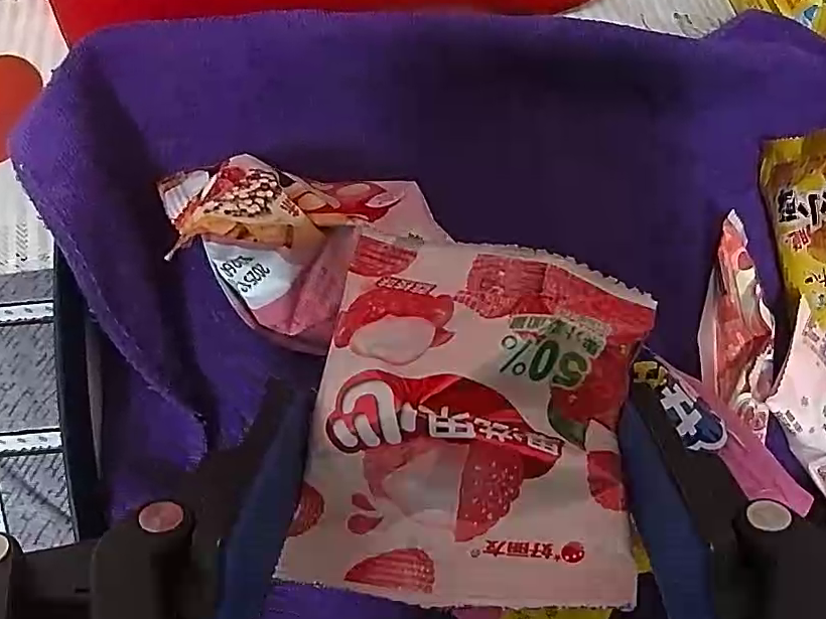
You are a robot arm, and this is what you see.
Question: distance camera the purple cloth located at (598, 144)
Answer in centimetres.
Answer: 23.0

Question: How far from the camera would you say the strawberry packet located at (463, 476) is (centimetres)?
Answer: 10.1

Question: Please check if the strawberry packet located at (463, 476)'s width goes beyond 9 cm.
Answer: no

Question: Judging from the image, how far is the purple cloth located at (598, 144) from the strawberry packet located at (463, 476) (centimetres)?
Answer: 15.9

